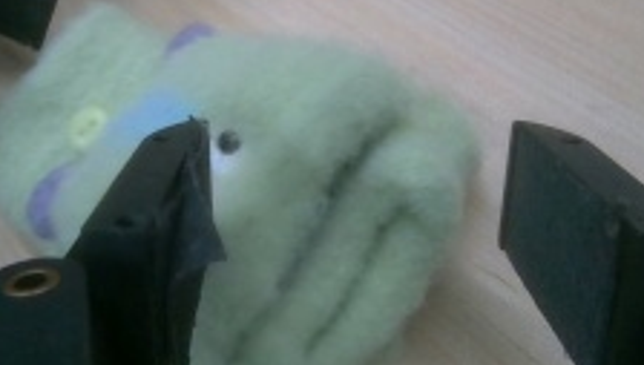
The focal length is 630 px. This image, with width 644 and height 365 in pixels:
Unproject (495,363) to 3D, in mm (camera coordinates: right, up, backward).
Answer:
(37, -39, -140)

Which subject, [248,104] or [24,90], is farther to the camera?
[24,90]

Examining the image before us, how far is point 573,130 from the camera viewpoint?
15.2 cm

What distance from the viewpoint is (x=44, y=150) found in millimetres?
147

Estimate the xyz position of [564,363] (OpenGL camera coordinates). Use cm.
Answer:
(5.1, -3.8, -13.6)

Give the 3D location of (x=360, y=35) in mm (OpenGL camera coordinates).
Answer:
(11, 42, -177)

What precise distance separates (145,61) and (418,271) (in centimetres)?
8.2

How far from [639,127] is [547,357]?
0.189 feet

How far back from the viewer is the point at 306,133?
128 mm

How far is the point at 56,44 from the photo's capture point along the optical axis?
0.511 feet

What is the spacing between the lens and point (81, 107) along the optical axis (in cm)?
14.8

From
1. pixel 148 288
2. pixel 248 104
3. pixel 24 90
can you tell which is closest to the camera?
pixel 148 288

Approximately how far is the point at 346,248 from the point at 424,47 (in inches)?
2.60

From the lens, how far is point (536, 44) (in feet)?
0.53

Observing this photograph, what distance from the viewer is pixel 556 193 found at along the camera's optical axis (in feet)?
0.28

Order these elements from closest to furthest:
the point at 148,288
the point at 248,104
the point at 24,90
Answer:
the point at 148,288 → the point at 248,104 → the point at 24,90

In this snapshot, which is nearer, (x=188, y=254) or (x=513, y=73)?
(x=188, y=254)

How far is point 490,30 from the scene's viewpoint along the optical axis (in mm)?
167

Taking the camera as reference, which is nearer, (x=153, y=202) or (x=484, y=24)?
(x=153, y=202)

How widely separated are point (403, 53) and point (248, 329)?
85 mm

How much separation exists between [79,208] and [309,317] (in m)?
0.05

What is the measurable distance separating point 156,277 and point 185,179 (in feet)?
0.06

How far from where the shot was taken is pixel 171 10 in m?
0.20
